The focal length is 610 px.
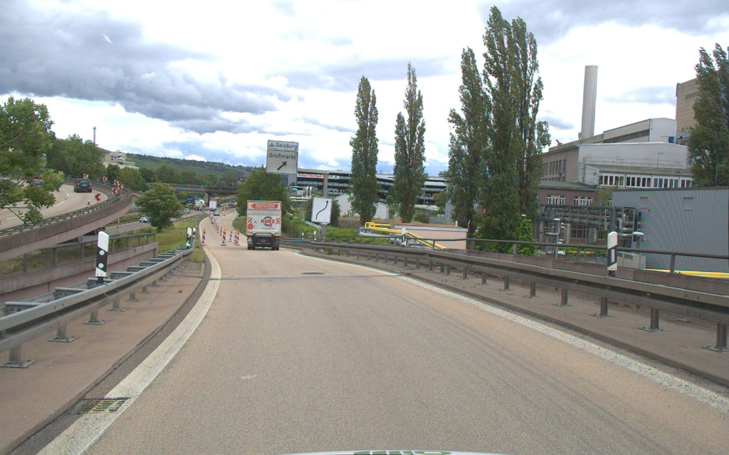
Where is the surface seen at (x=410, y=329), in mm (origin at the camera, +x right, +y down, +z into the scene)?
(587, 1478, 8989)

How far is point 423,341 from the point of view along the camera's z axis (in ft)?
26.6

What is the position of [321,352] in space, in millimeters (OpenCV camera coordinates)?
(-594, 1478, 7383)

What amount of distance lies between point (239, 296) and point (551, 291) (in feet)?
22.1

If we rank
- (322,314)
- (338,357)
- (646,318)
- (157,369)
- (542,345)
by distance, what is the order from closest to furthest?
(157,369), (338,357), (542,345), (646,318), (322,314)

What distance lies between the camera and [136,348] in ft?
24.3

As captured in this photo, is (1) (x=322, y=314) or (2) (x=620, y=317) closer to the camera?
(2) (x=620, y=317)

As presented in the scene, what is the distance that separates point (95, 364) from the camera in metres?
6.44

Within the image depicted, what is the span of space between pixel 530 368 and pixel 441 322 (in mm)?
3177

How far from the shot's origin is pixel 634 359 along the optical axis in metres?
6.85

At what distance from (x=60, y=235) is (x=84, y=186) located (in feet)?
126

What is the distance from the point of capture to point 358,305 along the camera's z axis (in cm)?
1174

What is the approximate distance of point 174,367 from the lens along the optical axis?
6.59 meters

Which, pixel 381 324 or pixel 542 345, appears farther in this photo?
pixel 381 324

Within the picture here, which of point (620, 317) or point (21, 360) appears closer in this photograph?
point (21, 360)

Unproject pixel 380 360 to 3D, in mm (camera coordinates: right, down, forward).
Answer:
(118, 1498, 7032)

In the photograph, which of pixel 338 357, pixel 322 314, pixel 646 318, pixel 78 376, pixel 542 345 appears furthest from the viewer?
pixel 322 314

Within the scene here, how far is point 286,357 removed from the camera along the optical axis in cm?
707

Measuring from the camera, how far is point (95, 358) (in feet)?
22.4

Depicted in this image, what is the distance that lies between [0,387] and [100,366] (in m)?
1.04

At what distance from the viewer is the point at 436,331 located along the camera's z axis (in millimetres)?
8677

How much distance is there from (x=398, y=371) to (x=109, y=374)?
9.70ft

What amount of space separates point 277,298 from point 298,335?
4.49m
